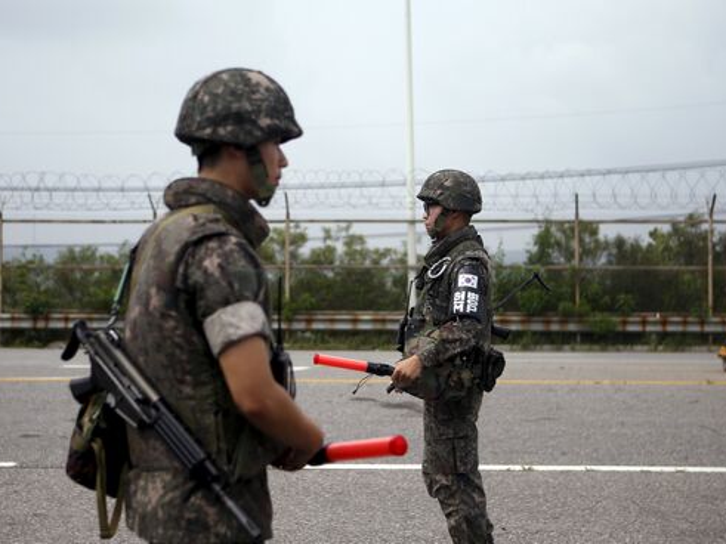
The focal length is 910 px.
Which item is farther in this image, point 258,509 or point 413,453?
point 413,453

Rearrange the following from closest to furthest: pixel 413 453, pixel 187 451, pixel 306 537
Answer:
pixel 187 451 < pixel 306 537 < pixel 413 453

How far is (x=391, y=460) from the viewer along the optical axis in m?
6.51

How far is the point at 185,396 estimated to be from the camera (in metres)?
2.18

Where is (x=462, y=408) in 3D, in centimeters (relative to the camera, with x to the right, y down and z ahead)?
(44, 60, 401)

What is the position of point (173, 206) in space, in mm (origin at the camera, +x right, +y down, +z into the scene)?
(-479, -167, 2289)

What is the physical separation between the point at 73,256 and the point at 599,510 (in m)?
13.9

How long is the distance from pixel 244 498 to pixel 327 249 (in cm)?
1460

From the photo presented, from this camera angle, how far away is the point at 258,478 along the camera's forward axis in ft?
7.64

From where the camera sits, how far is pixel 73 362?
12.3 metres

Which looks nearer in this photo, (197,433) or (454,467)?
(197,433)

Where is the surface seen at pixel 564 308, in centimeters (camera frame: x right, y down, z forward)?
(347, 63, 1580)

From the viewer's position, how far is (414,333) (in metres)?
4.29

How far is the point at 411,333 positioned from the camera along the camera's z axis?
4309 mm

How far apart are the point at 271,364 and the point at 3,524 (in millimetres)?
3401

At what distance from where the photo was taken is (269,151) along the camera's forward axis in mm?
2315

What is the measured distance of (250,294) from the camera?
6.94ft

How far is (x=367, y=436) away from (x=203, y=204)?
530 centimetres

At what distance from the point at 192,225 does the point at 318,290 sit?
47.6 ft

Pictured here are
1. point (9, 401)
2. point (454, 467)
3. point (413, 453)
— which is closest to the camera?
point (454, 467)

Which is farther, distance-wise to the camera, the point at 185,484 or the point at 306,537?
the point at 306,537

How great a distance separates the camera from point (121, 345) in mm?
2291

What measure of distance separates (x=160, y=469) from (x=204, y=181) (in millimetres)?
720
